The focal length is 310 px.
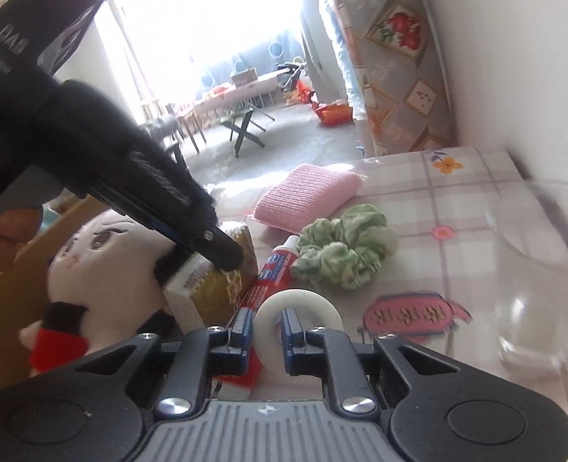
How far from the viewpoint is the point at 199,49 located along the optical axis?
3206mm

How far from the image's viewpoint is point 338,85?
7.235ft

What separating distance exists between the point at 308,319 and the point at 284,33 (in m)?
3.756

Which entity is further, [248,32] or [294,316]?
[248,32]

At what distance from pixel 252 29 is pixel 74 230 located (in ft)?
12.063

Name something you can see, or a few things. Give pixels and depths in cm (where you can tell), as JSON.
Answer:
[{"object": "doll", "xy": [101, 273], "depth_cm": 17.8}, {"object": "white ring", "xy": [299, 311]}, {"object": "clear glass", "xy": [552, 273]}, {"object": "packet", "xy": [219, 289], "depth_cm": 18.1}]

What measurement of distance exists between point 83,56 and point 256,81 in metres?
2.019

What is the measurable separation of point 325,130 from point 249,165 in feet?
1.968

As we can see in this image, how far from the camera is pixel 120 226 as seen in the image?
0.672 ft

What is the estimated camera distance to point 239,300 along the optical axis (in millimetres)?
201

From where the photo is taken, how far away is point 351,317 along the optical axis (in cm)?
19.8

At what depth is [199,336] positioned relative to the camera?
0.089 metres

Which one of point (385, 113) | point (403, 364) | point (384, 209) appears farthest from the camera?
point (385, 113)

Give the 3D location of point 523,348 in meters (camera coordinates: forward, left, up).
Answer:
(0.120, -0.126, -0.059)

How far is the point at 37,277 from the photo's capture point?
230 millimetres

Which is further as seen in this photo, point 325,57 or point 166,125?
point 325,57

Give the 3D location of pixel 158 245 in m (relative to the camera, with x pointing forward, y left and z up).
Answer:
(0.198, 0.083, -0.009)

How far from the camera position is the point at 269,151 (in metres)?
2.052
